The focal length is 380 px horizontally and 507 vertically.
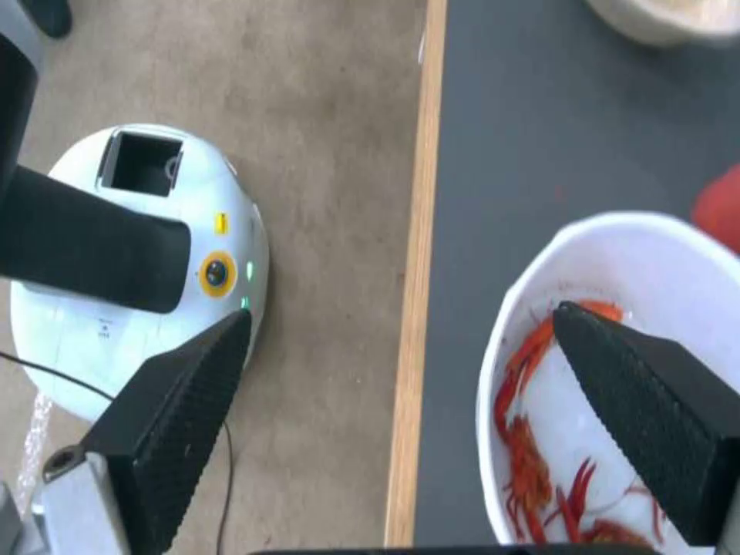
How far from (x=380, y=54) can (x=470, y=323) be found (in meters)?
1.123

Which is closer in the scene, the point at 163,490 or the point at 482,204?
the point at 163,490

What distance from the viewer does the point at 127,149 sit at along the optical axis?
3.248 feet

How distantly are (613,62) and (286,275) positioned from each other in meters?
0.971

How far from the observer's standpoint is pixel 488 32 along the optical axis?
1.301ft

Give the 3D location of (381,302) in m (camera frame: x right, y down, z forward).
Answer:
(0.028, 0.058, 1.170)

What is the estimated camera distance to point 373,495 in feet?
3.584

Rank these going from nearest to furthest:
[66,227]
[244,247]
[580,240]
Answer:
[580,240], [66,227], [244,247]

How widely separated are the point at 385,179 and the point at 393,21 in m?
0.442

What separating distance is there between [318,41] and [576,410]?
124.9cm

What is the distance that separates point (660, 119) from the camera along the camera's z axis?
384mm

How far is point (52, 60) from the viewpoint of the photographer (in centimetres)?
129.9

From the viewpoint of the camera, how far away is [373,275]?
46.55 inches

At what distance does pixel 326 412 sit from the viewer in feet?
3.702

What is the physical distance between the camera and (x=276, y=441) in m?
1.120

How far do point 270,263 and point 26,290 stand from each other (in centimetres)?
59.7

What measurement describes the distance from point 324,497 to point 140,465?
1125mm

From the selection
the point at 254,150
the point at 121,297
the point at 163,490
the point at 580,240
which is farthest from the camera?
the point at 254,150

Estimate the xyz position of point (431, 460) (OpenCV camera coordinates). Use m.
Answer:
(0.053, 0.123, 0.334)

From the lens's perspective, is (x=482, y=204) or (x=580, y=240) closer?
(x=580, y=240)

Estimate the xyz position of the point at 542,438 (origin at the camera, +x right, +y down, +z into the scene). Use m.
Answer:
(0.153, 0.109, 0.335)

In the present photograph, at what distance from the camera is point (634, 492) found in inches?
12.79
